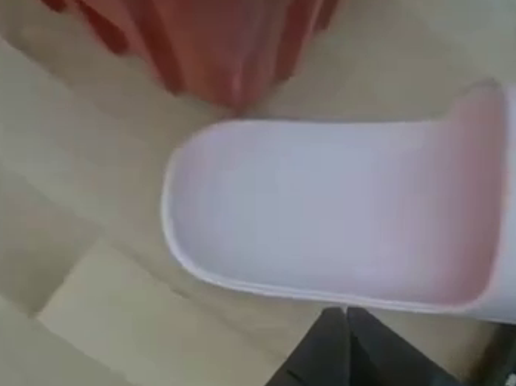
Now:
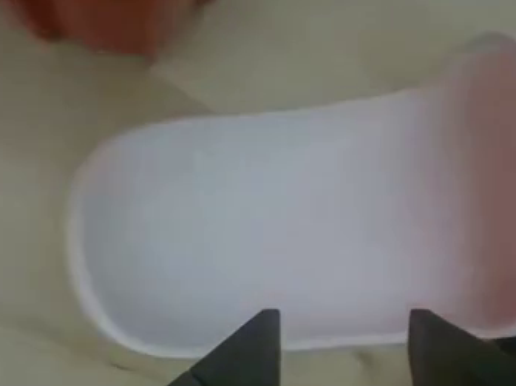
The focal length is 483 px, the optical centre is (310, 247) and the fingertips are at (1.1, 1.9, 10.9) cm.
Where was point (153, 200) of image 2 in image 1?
[224, 175]
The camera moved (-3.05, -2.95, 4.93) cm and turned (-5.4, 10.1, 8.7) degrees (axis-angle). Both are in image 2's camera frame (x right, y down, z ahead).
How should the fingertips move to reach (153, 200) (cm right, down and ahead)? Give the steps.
Same point in image 1: (224, 175)
Lens distortion: small
Without the rotation = (224, 175) rotated by (5.4, -10.1, -8.7) degrees = (116, 144)
Disparity in y = 144 - 200 = -56 px
Pixels from centre = 144 - 247 = -103 px
Depth = (focal length × move down - pixels from centre × move ahead) / disparity = (483 × (-2.95) - (-103) × 4.93) / (-56) = (-1424.85 - (-507.79)) / (-56) = -917.06 / (-56) = 16.4 cm
Right of the camera = (x - centre x) × depth / focal length = (153 - 310) × 16.4 / 483 = -5.3 cm
Down from the camera = (y - centre y) × depth / focal length = (200 - 247) × 16.4 / 483 = -1.6 cm
Offset = (right, down, depth) - fingertips = (-5.3, -1.6, 16.4) - (1.1, 1.9, 10.9) = (-6.4, -3.5, 5.5) cm
Between the fingers? no
